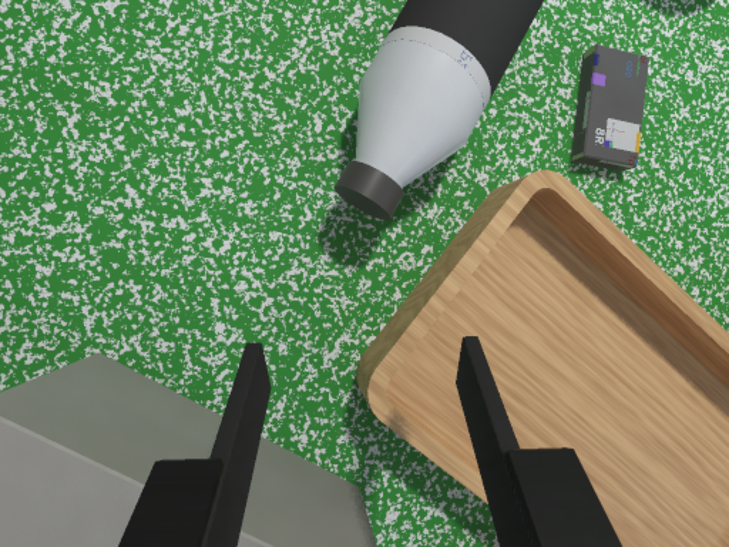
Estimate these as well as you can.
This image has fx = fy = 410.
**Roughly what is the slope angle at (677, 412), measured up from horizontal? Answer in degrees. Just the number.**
0

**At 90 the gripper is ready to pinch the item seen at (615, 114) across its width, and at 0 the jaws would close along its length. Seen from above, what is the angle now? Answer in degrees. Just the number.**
81

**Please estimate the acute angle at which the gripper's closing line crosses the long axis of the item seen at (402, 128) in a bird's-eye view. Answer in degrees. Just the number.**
59

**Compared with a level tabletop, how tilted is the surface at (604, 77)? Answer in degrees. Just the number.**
0

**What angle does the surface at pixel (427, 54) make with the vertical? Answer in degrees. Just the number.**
73

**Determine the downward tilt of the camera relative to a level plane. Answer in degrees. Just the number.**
80

